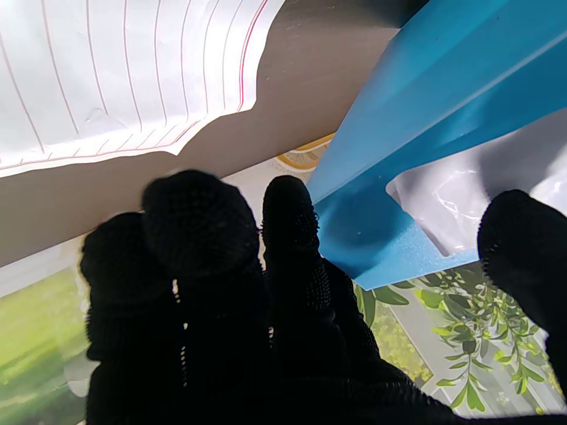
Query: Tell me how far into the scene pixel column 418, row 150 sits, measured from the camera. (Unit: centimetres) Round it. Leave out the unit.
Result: 9
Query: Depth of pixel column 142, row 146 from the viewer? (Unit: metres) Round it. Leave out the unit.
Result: 0.29
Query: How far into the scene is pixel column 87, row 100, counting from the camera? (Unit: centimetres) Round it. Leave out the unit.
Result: 15
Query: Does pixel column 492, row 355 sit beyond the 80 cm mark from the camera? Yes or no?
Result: no
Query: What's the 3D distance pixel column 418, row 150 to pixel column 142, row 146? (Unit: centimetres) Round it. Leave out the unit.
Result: 26
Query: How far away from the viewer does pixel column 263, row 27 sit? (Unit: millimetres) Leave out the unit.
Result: 214
